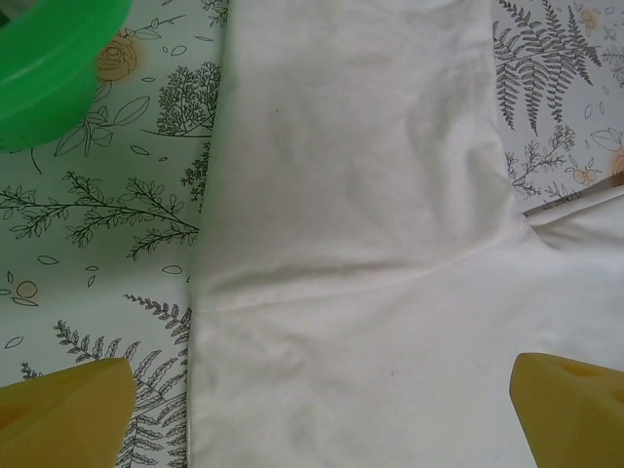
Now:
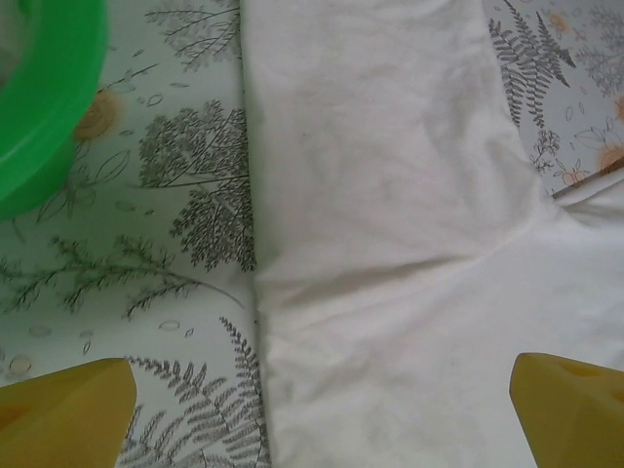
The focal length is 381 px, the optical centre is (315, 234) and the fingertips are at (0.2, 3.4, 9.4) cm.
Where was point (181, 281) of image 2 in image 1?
[188, 229]
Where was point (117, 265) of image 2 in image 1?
[127, 206]
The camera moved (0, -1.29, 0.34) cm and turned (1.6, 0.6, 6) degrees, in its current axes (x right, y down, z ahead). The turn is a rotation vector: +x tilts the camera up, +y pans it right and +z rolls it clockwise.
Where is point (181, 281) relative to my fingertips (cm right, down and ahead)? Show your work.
In image 1: (188, 229)
Lens distortion: small
Corrected for the turn = (188, 229) rotated by (-1.6, -0.6, -6) degrees = (184, 253)
Parallax in y = 253 - 281 = -28 px
Pixels from centre = 253 - 234 = 19 px
Depth = (focal length · move down - pixels from centre · move ahead) / parallax = (381 · (-1.29) - 19 · 0.34) / (-28) = (-491.49 - 6.46) / (-28) = -497.95 / (-28) = 17.8 cm
Right of the camera = (x - centre x) · depth / focal length = (181 - 315) · 17.8 / 381 = -6.3 cm
Down from the camera = (y - centre y) · depth / focal length = (281 - 234) · 17.8 / 381 = 2.2 cm
From the fingertips = (right, down, depth) - fingertips = (-6.3, 2.2, 17.8) - (0.2, 3.4, 9.4) = (-6.5, -1.2, 8.4) cm
Between the fingers? no
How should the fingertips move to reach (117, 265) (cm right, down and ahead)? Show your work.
In image 1: (127, 206)
Lens distortion: small
Corrected for the turn = (127, 206) rotated by (-1.6, -0.6, -6) degrees = (121, 237)
Parallax in y = 237 - 265 = -28 px
Pixels from centre = 237 - 234 = 3 px
Depth = (focal length · move down - pixels from centre · move ahead) / parallax = (381 · (-1.29) - 3 · 0.34) / (-28) = (-491.49 - 1.02) / (-28) = -492.51 / (-28) = 17.6 cm
Right of the camera = (x - centre x) · depth / focal length = (117 - 315) · 17.6 / 381 = -9.1 cm
Down from the camera = (y - centre y) · depth / focal length = (265 - 234) · 17.6 / 381 = 1.4 cm
From the fingertips = (right, down, depth) - fingertips = (-9.1, 1.4, 17.6) - (0.2, 3.4, 9.4) = (-9.3, -2.0, 8.2) cm
Between the fingers? no
